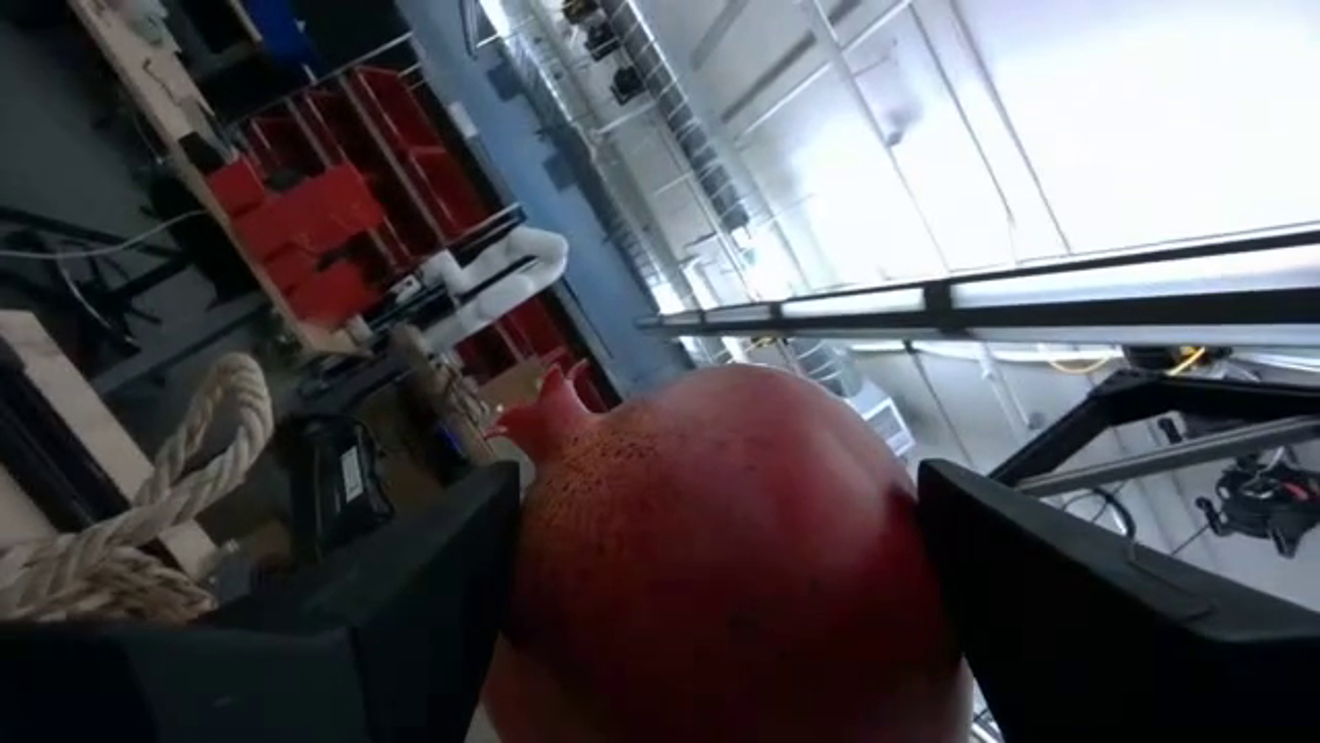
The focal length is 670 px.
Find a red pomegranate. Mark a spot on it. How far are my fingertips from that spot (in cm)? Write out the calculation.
Where the fingertips would meet: at (726, 491), depth ≈ 11.0 cm
Red pomegranate: at (727, 618), depth ≈ 8.1 cm
Forward = object depth − fingertip depth = 8.1 − 11.0 = -2.9 cm
Right of the fingertips ≈ -0.3 cm
Down from the fingertips ≈ 1.0 cm
Total distance = √(forward² + right² + down²) = √((-2.9)² + (-0.3)² + 1.0²) = 3.1 cm
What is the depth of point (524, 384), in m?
2.891
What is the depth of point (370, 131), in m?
3.495
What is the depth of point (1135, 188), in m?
2.025
